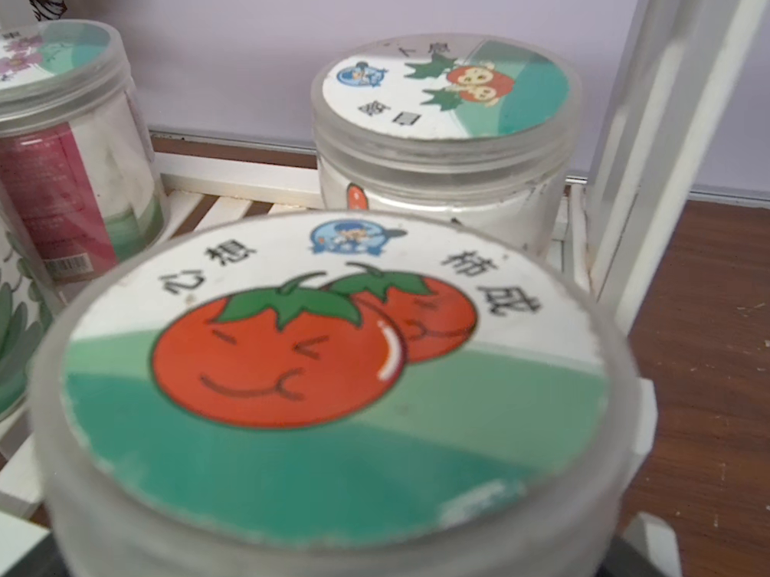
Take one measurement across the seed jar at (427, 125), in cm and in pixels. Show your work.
Real size ≈ 8.7 cm
Opposite edges: (312, 100), (570, 158)
Size in the image = √((570 − 312)² + (158 − 100)²) = 264 px
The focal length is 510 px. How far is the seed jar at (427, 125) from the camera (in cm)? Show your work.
Depth = focal length × real size / size in the image = 510 × 8.7 / 264 = 16.8 cm
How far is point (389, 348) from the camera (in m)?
0.068
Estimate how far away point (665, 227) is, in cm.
13.5
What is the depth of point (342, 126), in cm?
16.6
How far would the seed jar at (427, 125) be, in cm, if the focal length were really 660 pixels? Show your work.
Depth = focal length × real size / size in the image = 660 × 8.7 / 264 = 21.7 cm
